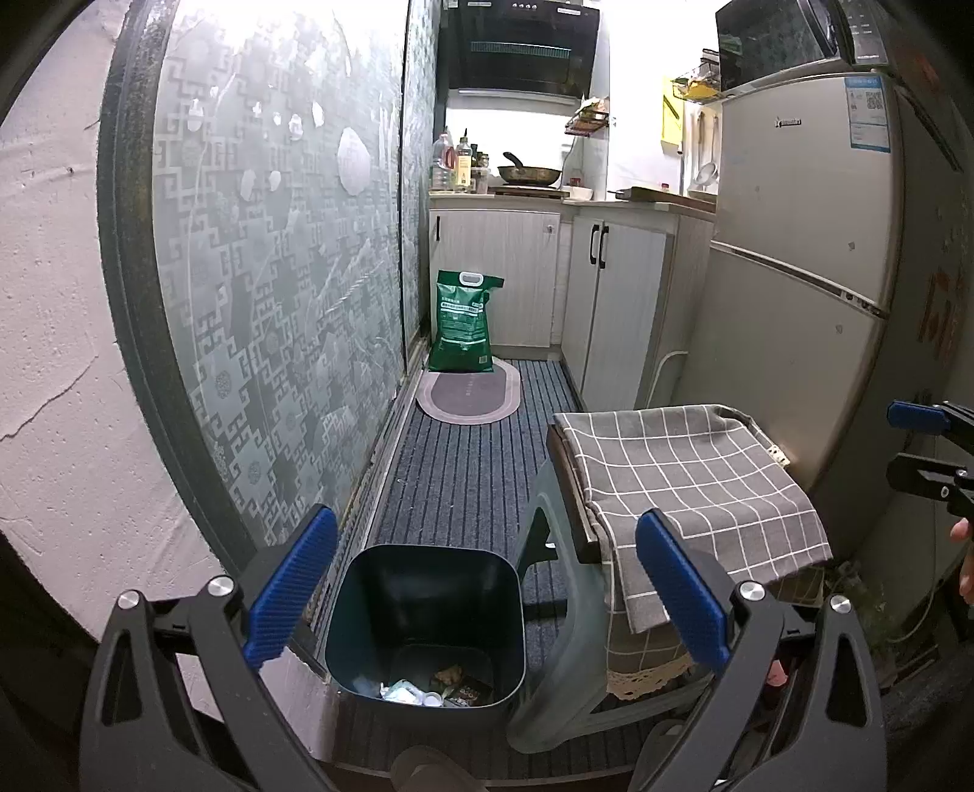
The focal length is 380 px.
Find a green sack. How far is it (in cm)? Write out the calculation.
Pixel: (461, 348)
Opposite edges: (460, 371), (471, 272)
Size in pixels = sqrt((471 - 460)**2 + (371 - 272)**2) = 100 px
Real size ~ 41.7 cm
Distance = focal length * real size / size in pixels = 380 * 41.7 / 100 = 158.5 cm
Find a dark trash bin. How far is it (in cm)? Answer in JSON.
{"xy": [414, 611], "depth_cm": 52.7}
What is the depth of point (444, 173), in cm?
131.2
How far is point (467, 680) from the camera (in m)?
0.51
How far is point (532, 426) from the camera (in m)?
1.24
